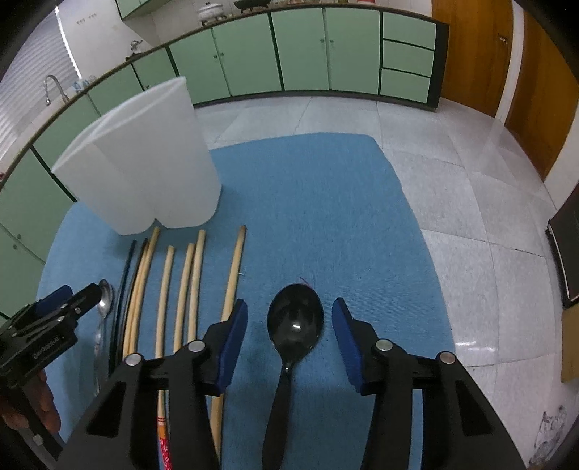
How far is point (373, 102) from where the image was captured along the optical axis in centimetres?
128.7

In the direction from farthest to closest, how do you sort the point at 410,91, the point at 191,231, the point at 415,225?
the point at 410,91
the point at 191,231
the point at 415,225

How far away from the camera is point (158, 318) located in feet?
0.489

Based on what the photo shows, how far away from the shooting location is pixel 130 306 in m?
0.157

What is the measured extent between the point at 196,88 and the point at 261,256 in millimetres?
2106

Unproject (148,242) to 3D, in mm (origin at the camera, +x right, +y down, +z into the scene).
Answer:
(-145, -4, 195)

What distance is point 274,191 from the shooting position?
0.671 feet

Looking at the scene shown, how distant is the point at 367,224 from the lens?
0.570ft

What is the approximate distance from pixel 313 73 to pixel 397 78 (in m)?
0.607

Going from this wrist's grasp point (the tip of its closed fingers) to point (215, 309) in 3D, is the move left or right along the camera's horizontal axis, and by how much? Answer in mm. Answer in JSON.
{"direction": "left", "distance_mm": 56}

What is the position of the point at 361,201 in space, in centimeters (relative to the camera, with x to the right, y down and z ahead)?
(6.4, -4.0, 18.7)

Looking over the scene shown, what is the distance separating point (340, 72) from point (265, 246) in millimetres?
1638

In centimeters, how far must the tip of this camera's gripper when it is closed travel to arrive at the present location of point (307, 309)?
1.0

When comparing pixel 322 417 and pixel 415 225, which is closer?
pixel 322 417

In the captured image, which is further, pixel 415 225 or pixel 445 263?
pixel 445 263

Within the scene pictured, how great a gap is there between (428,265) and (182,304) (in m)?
0.194

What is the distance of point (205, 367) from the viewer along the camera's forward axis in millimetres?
65

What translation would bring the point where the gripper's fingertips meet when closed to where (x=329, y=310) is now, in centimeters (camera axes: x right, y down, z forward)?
(2.6, 0.6, 1.4)

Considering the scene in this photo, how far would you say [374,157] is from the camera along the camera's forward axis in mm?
219

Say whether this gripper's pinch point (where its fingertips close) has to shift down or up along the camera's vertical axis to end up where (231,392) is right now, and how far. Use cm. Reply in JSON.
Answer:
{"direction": "down", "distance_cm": 6.1}

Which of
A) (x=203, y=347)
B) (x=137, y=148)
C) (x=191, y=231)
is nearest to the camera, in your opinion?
(x=203, y=347)

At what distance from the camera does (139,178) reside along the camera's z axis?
0.423ft

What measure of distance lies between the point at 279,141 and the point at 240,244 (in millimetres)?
150

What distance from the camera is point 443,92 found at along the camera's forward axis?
1.341 metres

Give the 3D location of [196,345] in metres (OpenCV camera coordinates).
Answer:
(-0.035, 0.037, 0.072)

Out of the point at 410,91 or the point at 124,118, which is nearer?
the point at 124,118

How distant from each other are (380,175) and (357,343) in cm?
17.9
